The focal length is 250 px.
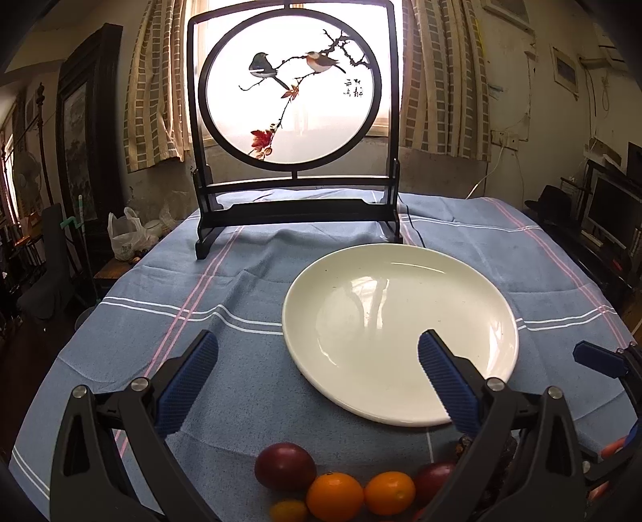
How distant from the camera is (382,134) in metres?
0.94

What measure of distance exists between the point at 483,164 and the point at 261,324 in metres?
1.20

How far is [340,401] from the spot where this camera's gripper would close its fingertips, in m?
0.07

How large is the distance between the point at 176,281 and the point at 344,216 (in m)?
0.30

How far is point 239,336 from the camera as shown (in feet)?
0.82

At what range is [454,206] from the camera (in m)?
0.56

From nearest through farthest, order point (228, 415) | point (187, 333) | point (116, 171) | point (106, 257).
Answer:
1. point (228, 415)
2. point (187, 333)
3. point (116, 171)
4. point (106, 257)

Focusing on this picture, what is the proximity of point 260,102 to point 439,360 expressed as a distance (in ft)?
1.33

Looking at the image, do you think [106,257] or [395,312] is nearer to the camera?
[395,312]

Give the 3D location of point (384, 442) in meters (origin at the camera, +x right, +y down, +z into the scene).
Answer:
(0.052, 0.139, 0.151)

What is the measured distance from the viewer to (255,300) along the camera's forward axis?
0.986 ft

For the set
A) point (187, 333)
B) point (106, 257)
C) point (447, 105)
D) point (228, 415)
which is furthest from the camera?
point (106, 257)

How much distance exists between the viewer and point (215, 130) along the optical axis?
1.105ft

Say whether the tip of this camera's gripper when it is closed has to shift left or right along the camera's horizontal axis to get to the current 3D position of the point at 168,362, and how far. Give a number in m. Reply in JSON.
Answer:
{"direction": "left", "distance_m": 0.056}

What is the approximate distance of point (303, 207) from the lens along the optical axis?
427 millimetres

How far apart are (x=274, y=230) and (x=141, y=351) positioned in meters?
0.32

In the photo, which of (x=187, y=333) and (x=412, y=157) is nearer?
(x=187, y=333)

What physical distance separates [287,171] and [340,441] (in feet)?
1.25

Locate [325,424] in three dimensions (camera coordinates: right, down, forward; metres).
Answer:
(0.006, 0.129, 0.169)

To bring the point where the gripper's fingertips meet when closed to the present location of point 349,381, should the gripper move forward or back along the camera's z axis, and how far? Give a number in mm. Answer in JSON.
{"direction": "forward", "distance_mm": 65}

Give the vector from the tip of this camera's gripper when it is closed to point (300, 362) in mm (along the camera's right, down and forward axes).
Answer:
(-13, 43, 54)

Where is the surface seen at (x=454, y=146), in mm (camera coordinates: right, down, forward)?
(545, -466, 790)

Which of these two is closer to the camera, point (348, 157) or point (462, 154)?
point (462, 154)

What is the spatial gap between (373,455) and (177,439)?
157 millimetres

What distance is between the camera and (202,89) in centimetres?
29.2

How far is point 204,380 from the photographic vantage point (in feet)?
0.29

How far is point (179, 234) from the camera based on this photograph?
1.497 ft
